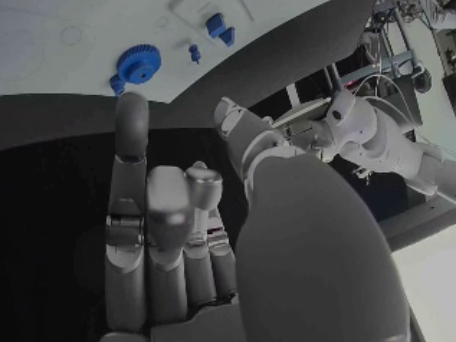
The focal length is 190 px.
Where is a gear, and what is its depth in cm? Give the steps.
Position in the image: (137, 66)
Endpoints: (138, 46), (138, 84)
Span in pixels = 84 - 46 = 38 px
Actual span ≈ 4.2 cm
Distance = focal length × actual span / span in pixels = 190 × 4.2 / 38 = 21.0 cm
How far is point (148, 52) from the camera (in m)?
0.197
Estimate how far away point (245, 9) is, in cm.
21.2
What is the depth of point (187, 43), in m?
0.236
